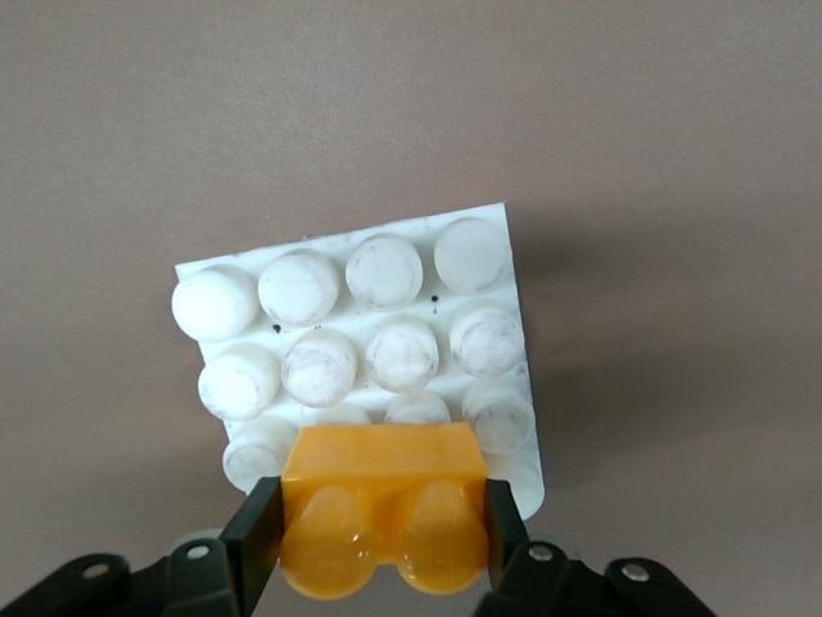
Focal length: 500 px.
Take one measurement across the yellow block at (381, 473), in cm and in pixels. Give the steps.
Actual span ≈ 4.6 cm
Opposite edges: (380, 424), (384, 564)
Span in the image = √((384 − 380)² + (564 − 424)²) = 140 px
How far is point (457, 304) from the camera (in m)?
0.191
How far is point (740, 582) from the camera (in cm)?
23.6
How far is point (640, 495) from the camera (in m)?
0.224
